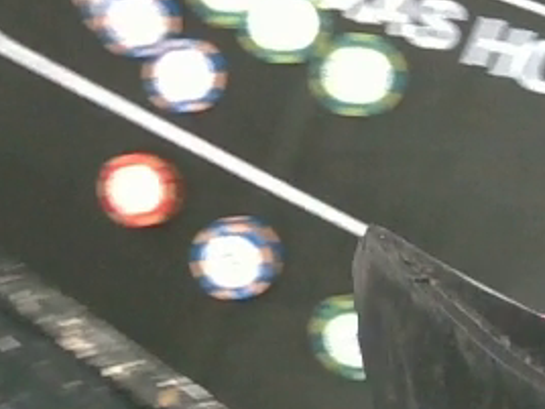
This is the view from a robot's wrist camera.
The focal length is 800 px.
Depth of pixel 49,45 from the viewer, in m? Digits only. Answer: 0.464
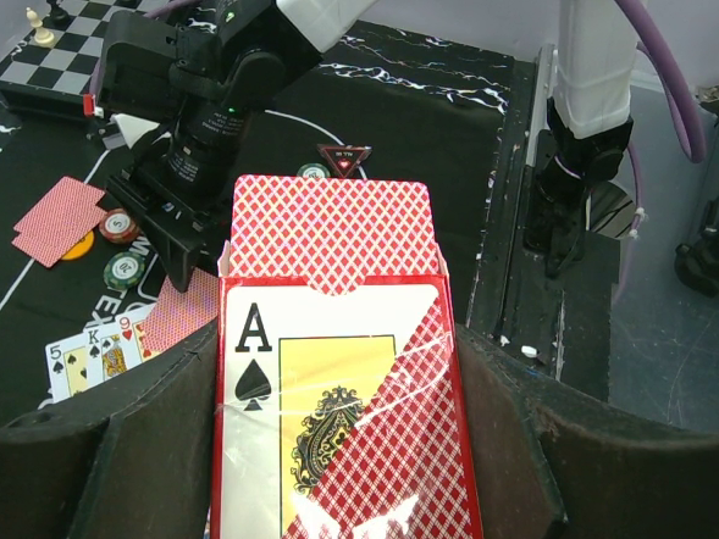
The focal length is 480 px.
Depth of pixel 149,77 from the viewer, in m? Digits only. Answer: 0.341
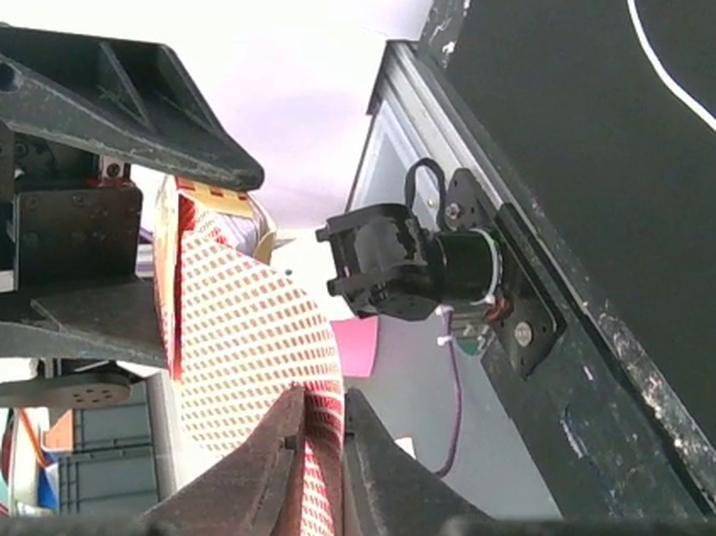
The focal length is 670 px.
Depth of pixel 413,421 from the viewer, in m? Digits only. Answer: 0.750
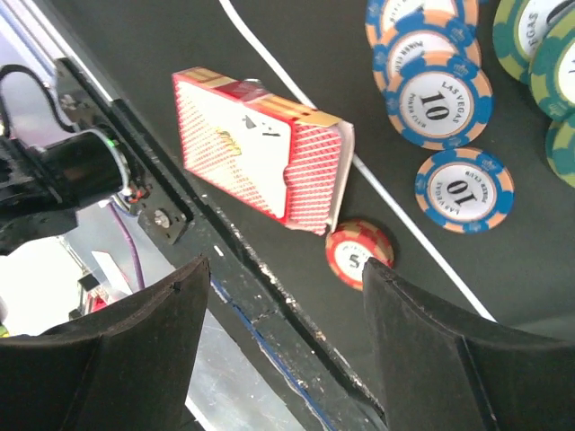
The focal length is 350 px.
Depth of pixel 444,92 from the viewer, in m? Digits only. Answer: 0.131
